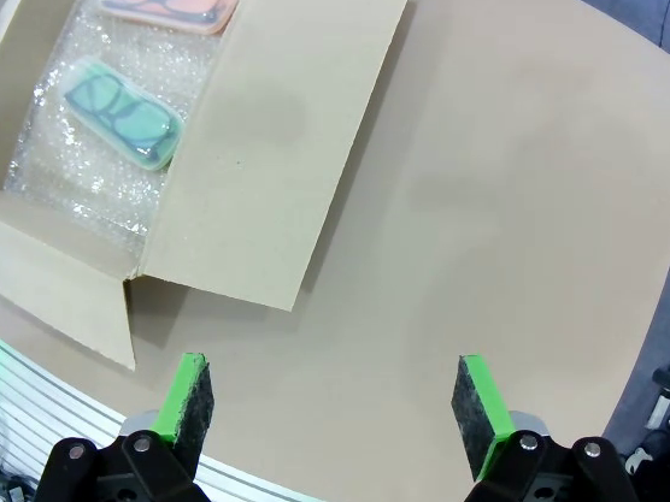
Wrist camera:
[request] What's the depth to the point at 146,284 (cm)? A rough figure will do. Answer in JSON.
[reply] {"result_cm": 41}
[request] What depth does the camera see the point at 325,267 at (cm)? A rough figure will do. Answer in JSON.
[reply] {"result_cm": 39}
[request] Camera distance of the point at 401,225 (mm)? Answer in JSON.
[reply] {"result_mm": 388}
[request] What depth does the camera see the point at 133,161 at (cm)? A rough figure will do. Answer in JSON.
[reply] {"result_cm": 40}
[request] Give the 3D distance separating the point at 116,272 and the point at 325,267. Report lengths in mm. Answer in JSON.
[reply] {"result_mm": 182}
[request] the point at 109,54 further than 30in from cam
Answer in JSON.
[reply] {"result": false}
